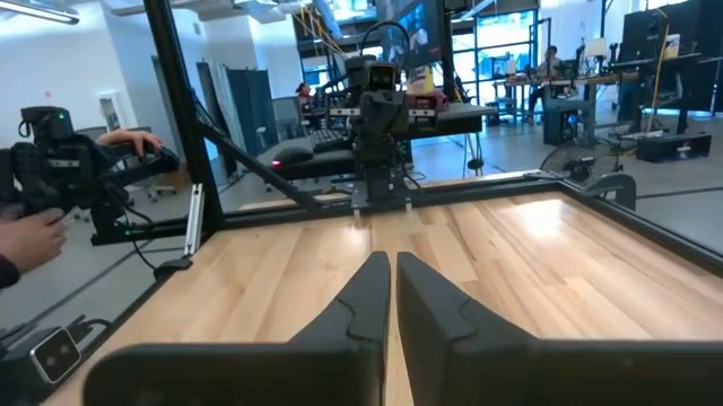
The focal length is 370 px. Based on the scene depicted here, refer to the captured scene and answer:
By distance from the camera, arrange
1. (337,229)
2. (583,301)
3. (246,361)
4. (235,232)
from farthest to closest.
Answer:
1. (235,232)
2. (337,229)
3. (583,301)
4. (246,361)

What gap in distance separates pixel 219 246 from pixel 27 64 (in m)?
5.270

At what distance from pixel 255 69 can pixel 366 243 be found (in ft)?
16.797

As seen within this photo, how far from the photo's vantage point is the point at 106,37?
429.3 cm

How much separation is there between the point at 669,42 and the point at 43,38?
6688 mm

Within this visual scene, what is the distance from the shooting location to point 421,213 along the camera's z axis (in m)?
0.718

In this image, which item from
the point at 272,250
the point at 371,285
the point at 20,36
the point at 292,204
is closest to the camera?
the point at 371,285

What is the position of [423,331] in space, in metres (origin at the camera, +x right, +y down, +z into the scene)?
(0.013, 0.026, 0.076)

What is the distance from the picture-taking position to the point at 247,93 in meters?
4.895

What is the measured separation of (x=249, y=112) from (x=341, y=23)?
5.591ft

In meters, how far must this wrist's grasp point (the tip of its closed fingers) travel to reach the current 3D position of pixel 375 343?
0.052

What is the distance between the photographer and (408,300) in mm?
86

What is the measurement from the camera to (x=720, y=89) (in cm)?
393.9

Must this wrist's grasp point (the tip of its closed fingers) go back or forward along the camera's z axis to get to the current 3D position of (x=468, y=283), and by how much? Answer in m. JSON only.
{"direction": "forward", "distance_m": 0.351}

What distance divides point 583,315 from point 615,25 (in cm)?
542.1

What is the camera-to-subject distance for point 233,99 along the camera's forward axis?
4811 millimetres

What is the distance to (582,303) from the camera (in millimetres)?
393

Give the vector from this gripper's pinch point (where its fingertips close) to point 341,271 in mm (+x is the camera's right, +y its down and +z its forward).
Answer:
(-35, 78, 427)

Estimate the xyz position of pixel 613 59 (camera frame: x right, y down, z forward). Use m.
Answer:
(3.008, -1.721, 4.280)

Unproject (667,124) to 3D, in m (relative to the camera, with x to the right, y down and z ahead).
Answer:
(3.364, -0.880, 3.964)

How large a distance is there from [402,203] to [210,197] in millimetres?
393

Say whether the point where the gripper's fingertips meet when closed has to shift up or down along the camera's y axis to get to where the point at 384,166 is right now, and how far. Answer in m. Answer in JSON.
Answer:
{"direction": "up", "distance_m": 0.097}

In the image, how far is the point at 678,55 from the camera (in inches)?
140.39

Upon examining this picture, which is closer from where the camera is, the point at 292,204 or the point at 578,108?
the point at 292,204

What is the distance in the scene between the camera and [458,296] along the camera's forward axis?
3.01 inches

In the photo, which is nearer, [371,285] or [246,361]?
[246,361]

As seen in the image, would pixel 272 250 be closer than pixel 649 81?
Yes
